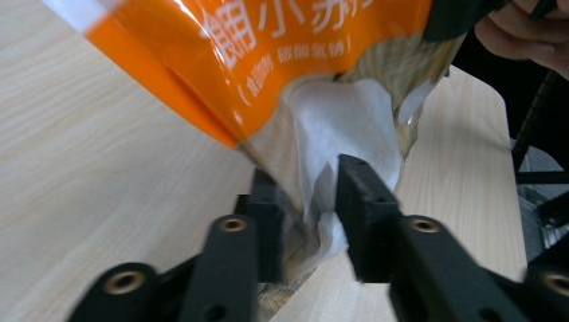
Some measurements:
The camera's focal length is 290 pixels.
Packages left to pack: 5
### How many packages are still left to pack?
5 packages

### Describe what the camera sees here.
An orange and clear plastic package with white Chinese characters is held over a light wood-grain surface, with something white inside its clear part. The black gripper fingers are on either side of its lower end. Part of a person's hand shows at the upper right, near a dark background.

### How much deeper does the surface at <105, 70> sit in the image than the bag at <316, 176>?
3.7 in

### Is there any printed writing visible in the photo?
Yes, there is white printed writing in view.

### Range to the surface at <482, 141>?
10.3 in

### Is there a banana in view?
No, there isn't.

